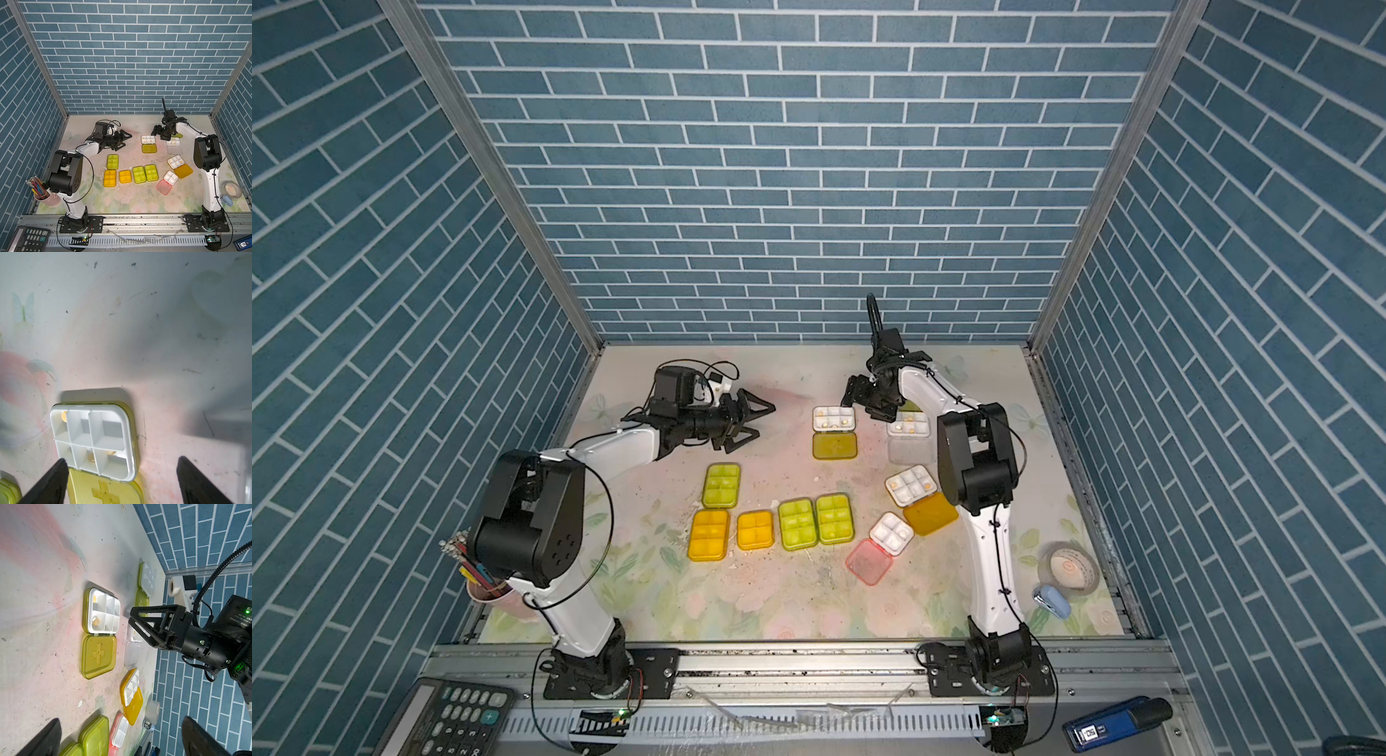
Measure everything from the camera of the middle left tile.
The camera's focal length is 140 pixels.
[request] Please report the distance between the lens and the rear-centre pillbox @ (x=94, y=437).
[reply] 13.6cm.
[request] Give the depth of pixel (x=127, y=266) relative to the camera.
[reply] 11.1cm.
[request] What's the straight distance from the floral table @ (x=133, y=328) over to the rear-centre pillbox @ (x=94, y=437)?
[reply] 10.1cm.
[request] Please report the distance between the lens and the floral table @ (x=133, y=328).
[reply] 11.6cm.
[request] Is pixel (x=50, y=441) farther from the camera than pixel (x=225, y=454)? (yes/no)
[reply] Yes.
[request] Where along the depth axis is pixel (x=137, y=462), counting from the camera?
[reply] 13.0cm.
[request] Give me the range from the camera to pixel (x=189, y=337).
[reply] 10.2cm.
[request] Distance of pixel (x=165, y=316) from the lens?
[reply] 10.5cm.
